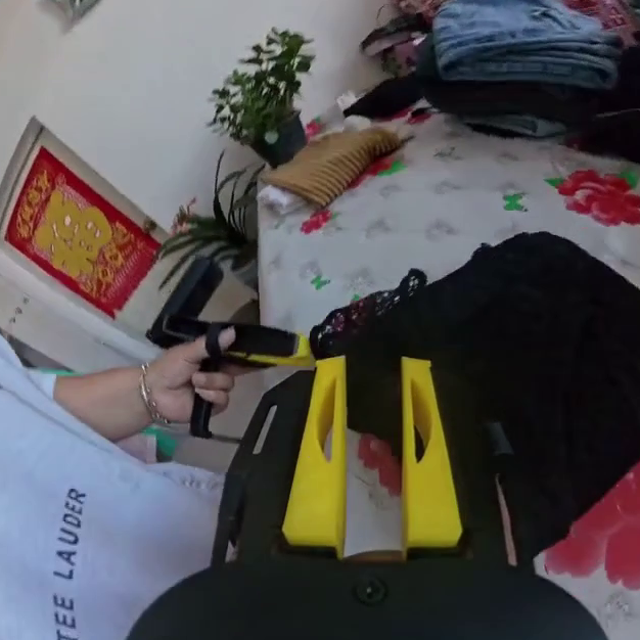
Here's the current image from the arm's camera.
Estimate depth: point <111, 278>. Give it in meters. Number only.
1.75
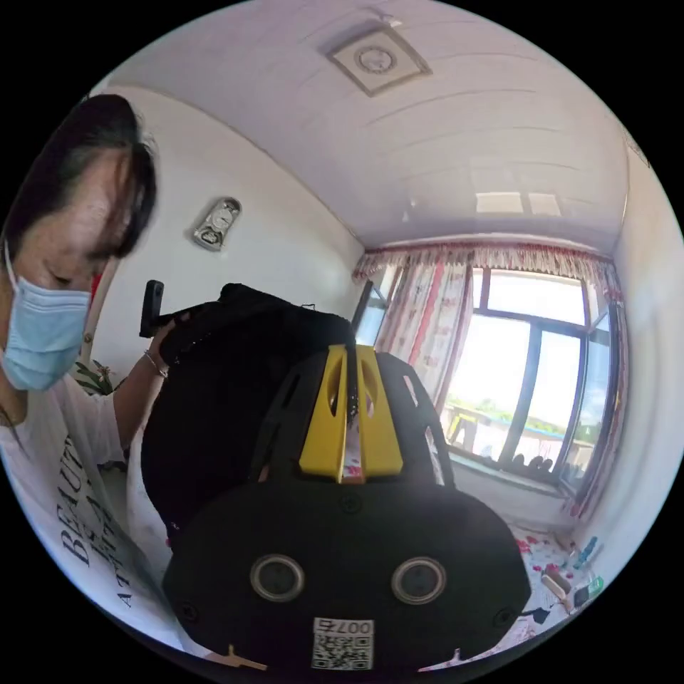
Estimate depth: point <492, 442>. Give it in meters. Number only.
1.63
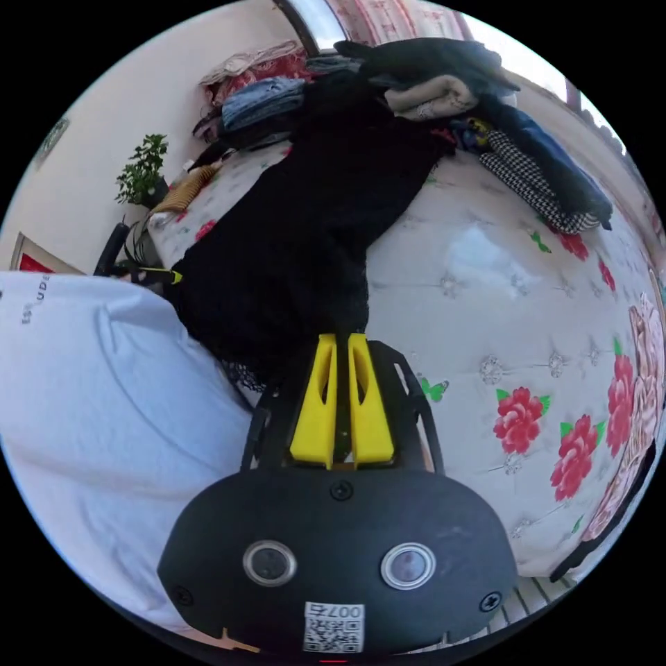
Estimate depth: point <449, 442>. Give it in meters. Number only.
0.20
